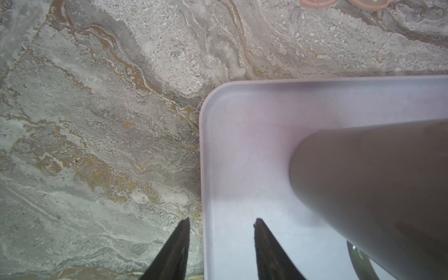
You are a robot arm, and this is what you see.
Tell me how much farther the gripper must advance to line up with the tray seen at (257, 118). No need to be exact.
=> The tray seen at (257, 118) is 8 cm ahead.
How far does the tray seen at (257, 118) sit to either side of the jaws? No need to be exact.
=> Should be 4 cm to the right.
